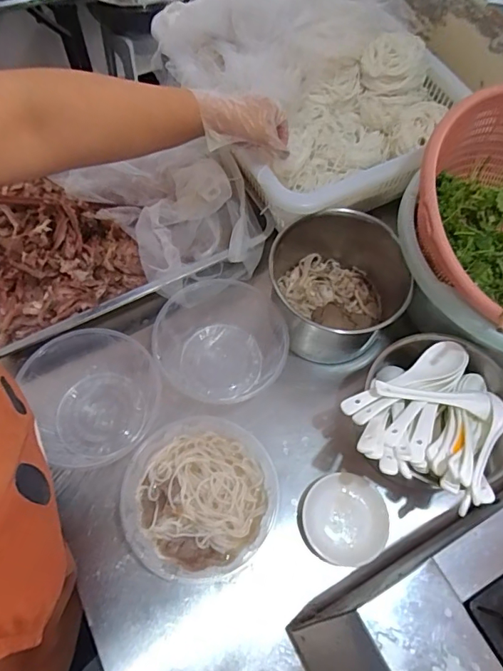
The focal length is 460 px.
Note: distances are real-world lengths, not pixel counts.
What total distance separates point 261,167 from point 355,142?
0.23 metres

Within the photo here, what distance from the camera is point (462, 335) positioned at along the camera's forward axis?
54.5 cm

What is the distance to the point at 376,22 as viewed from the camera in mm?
730

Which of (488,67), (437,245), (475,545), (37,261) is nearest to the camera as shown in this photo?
(475,545)

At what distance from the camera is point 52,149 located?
0.38m

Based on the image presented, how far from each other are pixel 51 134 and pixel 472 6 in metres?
0.67

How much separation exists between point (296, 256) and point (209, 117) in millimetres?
247

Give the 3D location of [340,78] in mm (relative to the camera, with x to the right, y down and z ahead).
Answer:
(133, -383, 689)

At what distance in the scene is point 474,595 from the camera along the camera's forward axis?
40.7 centimetres

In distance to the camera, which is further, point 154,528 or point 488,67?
point 488,67

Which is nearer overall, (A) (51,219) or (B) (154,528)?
(B) (154,528)

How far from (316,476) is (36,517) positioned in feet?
1.16

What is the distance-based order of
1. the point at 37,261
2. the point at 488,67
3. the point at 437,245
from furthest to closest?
the point at 488,67, the point at 37,261, the point at 437,245

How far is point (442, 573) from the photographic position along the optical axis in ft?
1.35

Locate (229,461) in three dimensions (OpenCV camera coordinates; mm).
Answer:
(-25, 141, 517)

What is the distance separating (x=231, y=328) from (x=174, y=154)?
27.7 cm

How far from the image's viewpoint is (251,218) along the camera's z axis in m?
0.67

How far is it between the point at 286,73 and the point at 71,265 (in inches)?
16.52

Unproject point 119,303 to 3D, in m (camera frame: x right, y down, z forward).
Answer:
(-0.174, -0.043, 0.607)

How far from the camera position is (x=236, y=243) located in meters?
0.65

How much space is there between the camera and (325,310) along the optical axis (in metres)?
0.65

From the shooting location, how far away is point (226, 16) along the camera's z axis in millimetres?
681

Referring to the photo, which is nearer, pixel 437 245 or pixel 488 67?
pixel 437 245
